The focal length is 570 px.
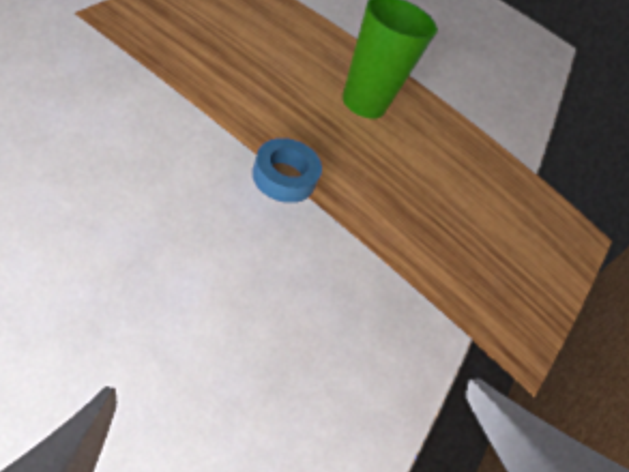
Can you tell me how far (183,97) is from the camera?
1.651ft

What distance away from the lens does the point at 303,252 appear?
44.0 cm

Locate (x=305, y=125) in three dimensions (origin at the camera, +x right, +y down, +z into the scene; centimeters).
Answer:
(-0.7, -10.2, 52.3)

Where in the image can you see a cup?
(385, 54)

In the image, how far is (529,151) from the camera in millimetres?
607

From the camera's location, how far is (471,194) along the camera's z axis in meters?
0.534

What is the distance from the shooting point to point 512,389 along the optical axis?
45.30 inches

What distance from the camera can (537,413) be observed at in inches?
37.46

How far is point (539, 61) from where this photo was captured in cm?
74.8

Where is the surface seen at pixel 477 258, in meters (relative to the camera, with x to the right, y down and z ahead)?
(0.143, 0.019, 0.488)

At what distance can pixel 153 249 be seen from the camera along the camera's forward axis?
1.323ft
